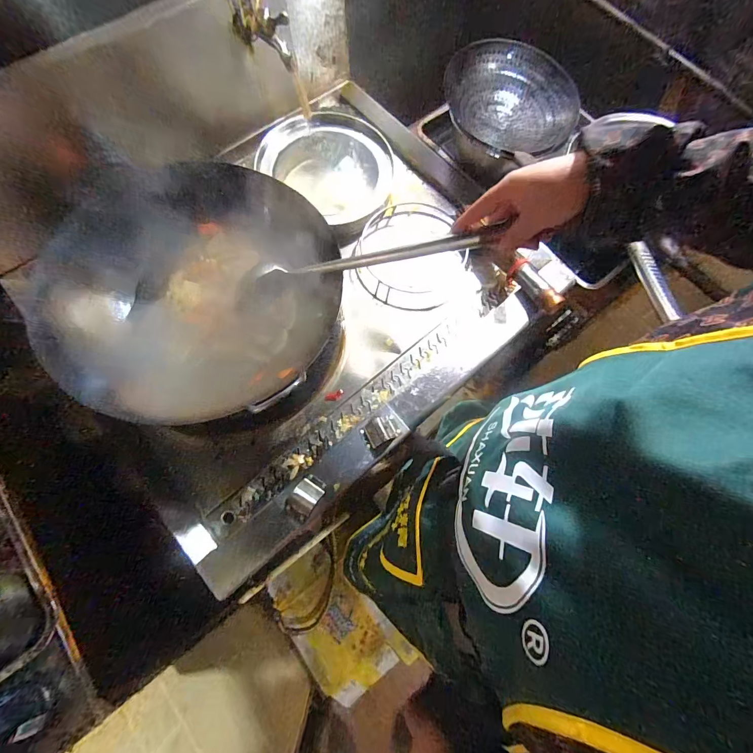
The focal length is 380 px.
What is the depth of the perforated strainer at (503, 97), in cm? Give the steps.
Edges: (444, 98), (580, 99)
Physical size ≈ 30.8 cm
Apparent size = √((580 − 444)² + (99 − 98)²) = 136 px
Depth = focal length × physical size / apparent size = 380 × 30.8 / 136 = 86.1 cm
